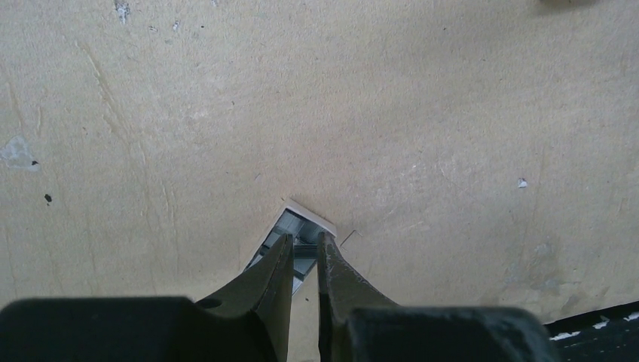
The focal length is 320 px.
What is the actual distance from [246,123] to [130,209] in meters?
0.074

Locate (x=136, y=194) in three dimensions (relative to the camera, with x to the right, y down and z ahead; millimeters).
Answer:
(-94, 5, 161)

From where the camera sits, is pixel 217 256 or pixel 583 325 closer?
pixel 217 256

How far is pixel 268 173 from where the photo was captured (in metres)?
0.163

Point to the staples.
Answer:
[304,249]

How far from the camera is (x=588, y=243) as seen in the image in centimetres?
18.7

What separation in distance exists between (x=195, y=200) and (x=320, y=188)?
0.064 meters

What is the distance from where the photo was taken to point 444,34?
150 millimetres

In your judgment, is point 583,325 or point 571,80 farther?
point 583,325

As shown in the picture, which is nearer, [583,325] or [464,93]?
[464,93]

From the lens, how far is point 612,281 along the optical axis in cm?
19.5

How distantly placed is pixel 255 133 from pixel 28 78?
10.3 cm

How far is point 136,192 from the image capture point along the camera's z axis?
161mm

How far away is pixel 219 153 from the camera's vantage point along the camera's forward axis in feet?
0.520

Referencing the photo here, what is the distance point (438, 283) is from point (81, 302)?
18.4cm

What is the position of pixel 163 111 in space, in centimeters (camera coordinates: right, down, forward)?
(-7.6, -3.4, 15.2)

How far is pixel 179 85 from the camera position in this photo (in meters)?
0.149

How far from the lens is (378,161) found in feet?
0.541
